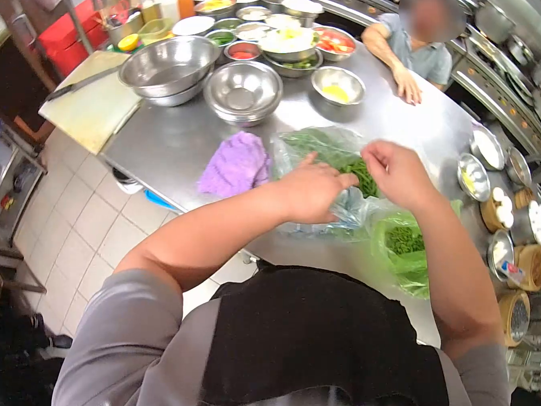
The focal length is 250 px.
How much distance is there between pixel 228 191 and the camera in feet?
1.691

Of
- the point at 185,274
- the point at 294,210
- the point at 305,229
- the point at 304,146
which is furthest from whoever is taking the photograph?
the point at 304,146

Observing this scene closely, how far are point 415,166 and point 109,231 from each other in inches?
60.52

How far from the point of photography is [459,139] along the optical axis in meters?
0.671

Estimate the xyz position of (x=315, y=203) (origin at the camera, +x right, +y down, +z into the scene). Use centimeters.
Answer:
(6.4, 0.0, 35.3)

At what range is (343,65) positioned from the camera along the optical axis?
0.682 m

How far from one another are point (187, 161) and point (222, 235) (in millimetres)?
434

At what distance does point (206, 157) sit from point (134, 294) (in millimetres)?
505

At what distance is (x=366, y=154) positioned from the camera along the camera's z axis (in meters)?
0.367

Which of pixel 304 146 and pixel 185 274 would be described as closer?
pixel 185 274

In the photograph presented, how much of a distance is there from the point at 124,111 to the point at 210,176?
33.7 centimetres

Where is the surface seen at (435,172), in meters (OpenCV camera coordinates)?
(0.489, -0.097, 0.615)

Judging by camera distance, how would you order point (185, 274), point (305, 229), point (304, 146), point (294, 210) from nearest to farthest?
point (185, 274), point (294, 210), point (305, 229), point (304, 146)

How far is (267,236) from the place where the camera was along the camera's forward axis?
56.8cm

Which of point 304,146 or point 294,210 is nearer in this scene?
point 294,210

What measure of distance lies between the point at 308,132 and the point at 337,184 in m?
0.186

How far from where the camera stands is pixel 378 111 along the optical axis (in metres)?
0.668

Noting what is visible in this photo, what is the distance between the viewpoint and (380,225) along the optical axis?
49.5 cm

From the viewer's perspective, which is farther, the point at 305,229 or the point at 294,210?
the point at 305,229

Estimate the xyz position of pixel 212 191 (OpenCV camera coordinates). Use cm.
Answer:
(-12.2, -2.6, 51.2)

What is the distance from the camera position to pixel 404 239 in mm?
496

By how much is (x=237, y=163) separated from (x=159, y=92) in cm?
26.3

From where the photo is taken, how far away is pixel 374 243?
494 millimetres
